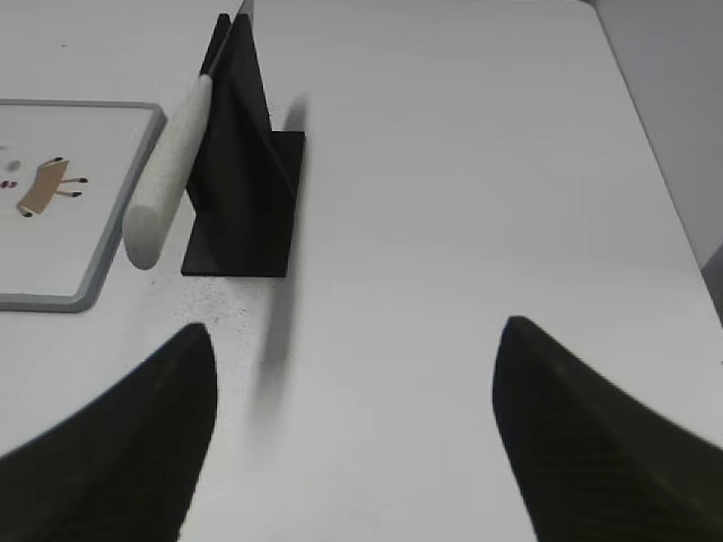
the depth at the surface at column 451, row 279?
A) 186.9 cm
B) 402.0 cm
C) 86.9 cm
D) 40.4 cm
D) 40.4 cm

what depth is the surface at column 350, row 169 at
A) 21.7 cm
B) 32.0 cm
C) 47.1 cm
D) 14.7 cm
C) 47.1 cm

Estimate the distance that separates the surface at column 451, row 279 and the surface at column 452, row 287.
0.7 cm

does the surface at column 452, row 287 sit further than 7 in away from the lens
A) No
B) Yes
B) Yes

